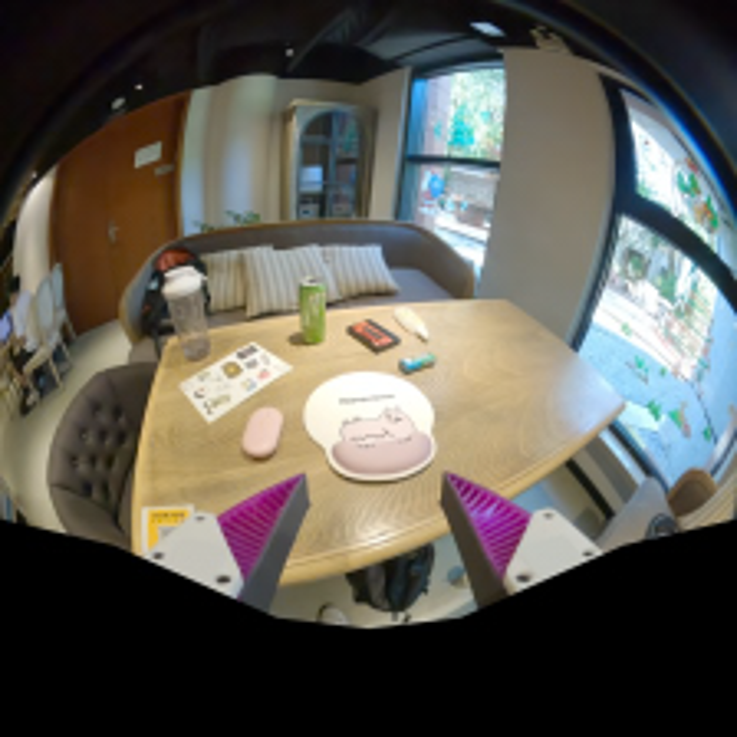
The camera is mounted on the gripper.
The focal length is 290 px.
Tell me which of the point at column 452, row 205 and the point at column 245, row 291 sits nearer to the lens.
point at column 245, row 291
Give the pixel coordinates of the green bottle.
column 314, row 310
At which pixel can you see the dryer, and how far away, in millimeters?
not in frame
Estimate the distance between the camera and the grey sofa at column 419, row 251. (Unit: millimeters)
1736
